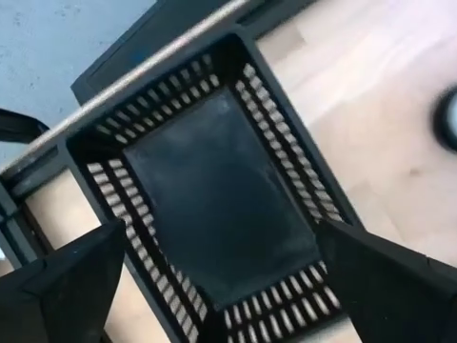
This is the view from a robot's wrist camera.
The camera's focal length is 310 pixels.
how far is the black tray at pixel (217,191) away from the gripper tips
In inches, please.
About 3.9 inches.

